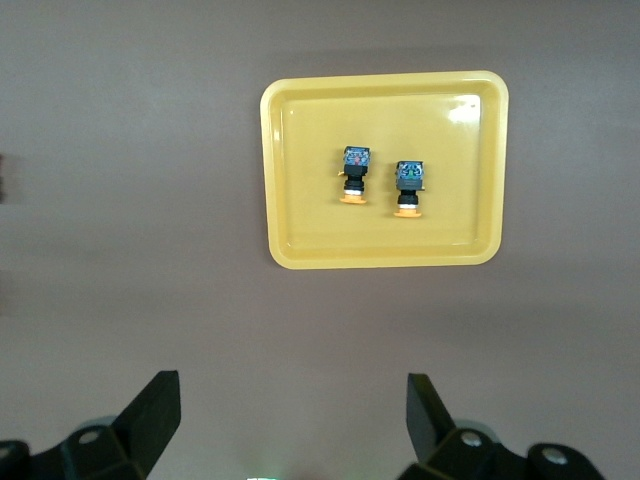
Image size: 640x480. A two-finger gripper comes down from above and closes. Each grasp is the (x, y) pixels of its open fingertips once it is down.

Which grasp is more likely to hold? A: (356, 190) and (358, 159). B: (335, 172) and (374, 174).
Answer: B

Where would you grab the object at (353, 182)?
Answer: [[336, 173], [372, 176]]

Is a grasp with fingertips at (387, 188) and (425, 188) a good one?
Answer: Yes

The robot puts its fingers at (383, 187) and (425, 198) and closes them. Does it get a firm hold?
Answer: Yes

